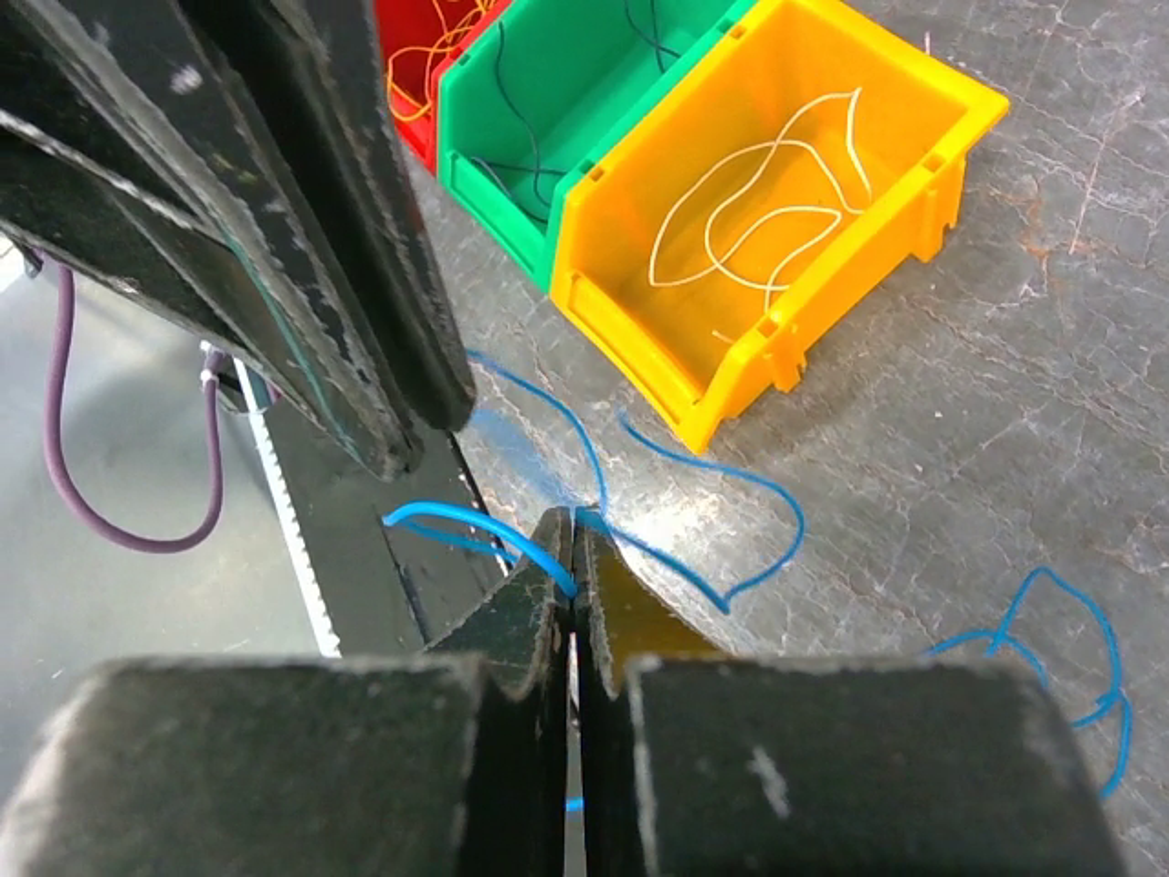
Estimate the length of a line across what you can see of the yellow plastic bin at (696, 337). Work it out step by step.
Physical size: about 12.5 cm
Edge pixels: (668, 95), (865, 291)
Size in pixels = sqrt((865 - 668)^2 + (291 - 95)^2) = 278 px
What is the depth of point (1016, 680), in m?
0.03
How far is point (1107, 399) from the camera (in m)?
0.30
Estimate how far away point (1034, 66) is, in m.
0.34
